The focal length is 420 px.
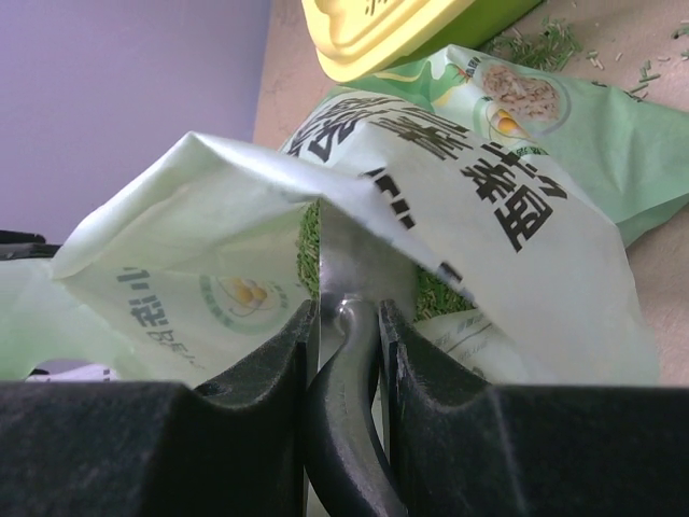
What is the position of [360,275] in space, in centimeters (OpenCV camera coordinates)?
(0.3, 0.4, 15.3)

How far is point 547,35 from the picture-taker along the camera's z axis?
261mm

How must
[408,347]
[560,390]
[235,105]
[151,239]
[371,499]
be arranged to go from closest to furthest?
[560,390]
[371,499]
[408,347]
[151,239]
[235,105]

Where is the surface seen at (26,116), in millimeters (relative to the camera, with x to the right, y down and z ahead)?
(-445, -201, 571)

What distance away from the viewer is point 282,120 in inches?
23.75

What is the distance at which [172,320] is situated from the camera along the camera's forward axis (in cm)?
18.3

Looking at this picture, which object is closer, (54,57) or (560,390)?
(560,390)

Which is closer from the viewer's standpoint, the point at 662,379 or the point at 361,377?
the point at 361,377

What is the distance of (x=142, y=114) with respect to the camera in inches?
25.23

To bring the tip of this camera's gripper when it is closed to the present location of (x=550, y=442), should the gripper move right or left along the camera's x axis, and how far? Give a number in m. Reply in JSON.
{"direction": "right", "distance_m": 0.016}

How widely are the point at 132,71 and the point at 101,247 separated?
1.920 feet

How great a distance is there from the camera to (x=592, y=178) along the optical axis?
0.184 metres

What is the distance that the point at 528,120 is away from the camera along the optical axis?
0.187 metres

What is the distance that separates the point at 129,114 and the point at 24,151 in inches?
5.81

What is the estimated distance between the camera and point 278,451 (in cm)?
6.9

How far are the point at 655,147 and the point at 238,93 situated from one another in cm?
65.5

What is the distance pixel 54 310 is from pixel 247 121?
606 mm

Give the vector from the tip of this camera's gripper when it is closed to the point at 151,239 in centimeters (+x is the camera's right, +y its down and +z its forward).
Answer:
(-7.8, -2.6, 1.7)

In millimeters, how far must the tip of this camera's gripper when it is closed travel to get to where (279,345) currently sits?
49

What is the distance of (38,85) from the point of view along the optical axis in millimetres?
570

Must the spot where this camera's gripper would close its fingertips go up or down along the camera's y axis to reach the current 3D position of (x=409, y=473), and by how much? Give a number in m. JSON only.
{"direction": "down", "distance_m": 0.022}

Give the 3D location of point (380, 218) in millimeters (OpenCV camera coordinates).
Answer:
(8, -12, 113)

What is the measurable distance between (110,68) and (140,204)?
1.951 feet

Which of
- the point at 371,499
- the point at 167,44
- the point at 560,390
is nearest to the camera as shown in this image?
the point at 560,390

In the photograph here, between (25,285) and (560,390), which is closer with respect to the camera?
(560,390)

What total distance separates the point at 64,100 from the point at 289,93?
0.317 m

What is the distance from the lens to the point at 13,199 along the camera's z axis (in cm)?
58.5
